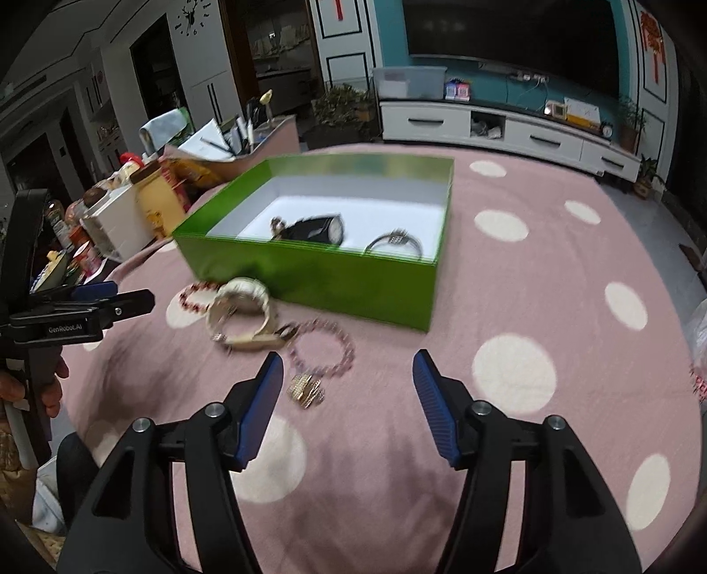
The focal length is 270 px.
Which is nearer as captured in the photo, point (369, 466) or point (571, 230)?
point (369, 466)

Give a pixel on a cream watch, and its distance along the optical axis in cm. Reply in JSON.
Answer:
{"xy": [241, 311], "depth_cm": 25.3}

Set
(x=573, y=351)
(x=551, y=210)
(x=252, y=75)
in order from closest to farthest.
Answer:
1. (x=573, y=351)
2. (x=551, y=210)
3. (x=252, y=75)

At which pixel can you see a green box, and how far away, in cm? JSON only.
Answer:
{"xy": [309, 278], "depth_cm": 21.4}

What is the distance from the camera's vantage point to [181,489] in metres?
0.131

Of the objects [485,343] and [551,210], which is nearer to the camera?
[485,343]

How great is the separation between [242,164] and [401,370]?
1.536ft

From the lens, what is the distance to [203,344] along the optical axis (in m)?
0.230

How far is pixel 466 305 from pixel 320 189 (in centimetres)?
26.9

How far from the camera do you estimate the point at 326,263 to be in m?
0.192

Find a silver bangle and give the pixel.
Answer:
(393,239)

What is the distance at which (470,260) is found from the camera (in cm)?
26.2

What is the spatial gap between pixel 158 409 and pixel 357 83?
2.254m

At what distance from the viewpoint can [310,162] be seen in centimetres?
35.6

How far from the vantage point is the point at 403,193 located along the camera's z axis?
34.7 cm

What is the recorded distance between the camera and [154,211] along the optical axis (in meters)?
0.357

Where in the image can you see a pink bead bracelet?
(325, 349)

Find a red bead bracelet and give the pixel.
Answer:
(197, 294)

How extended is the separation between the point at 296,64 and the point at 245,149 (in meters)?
3.929

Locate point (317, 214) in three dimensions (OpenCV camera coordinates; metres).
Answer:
(-0.044, -0.098, 0.360)

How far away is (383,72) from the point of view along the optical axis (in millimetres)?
1351

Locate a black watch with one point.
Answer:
[316,230]

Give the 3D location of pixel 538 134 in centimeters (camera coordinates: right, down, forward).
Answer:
(122.6, -99.1, 123.3)
